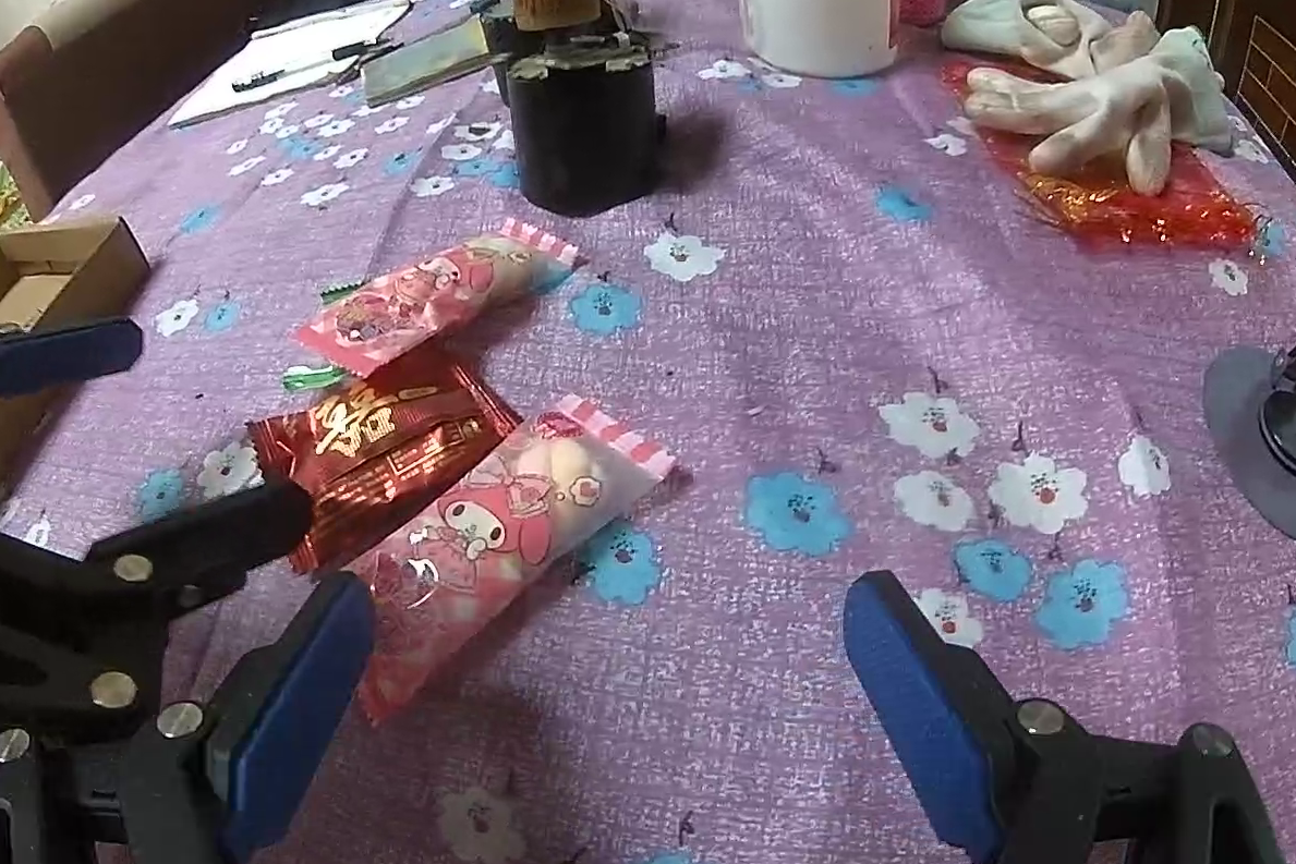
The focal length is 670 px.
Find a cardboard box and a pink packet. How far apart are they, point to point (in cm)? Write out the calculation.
Cardboard box: pixel (79, 277), depth ~ 25.1 cm
Pink packet: pixel (569, 469), depth ~ 16.5 cm
Gap across the image ~ 26.4 cm
Depth gap = 25.1 - 16.5 = 8.6 cm
Distance = sqrt(gap across the image**2 + depth gap**2) = sqrt(26.4**2 + 8.6**2) = 27.8 cm
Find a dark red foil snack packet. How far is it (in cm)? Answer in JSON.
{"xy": [382, 443], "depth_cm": 17.6}
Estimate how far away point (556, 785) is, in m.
0.128
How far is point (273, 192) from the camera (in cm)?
32.6
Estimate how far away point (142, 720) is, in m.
0.073
